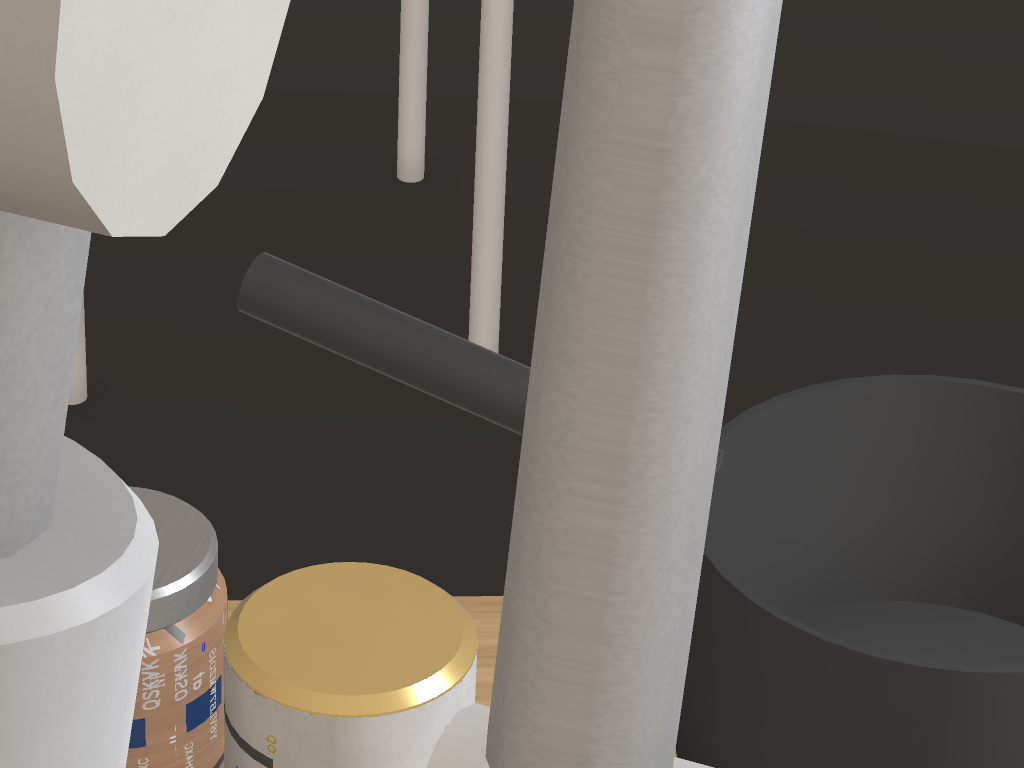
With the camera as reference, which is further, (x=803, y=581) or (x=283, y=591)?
(x=803, y=581)

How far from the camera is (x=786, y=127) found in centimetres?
340.2

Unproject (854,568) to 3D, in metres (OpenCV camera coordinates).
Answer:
(0.121, 0.065, 1.124)

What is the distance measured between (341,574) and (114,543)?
57.6 centimetres

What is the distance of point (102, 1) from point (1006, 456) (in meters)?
0.803

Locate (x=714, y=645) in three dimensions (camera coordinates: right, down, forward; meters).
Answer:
(0.064, 0.082, 1.000)

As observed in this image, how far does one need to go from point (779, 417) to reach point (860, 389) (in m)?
0.032

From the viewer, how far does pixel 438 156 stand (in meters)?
3.313

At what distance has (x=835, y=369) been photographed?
2979 millimetres

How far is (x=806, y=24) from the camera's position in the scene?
11.895 feet

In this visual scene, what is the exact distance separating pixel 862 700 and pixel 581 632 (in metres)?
0.243

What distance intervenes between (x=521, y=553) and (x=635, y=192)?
0.316ft

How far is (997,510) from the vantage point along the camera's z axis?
1.107 meters

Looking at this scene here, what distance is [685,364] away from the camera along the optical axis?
71.6 cm

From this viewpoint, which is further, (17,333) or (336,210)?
(336,210)

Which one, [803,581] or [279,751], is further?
[803,581]

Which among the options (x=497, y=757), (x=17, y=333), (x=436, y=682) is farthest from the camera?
(x=436, y=682)

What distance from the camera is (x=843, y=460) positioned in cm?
109.9

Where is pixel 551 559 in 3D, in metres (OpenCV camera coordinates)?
(0.009, 0.041, 0.736)

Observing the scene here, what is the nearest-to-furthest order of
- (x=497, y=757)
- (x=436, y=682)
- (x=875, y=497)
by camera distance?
(x=497, y=757) → (x=436, y=682) → (x=875, y=497)

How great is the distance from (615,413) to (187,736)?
0.939ft

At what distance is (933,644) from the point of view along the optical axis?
3.647ft

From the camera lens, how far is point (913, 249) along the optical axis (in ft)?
10.444
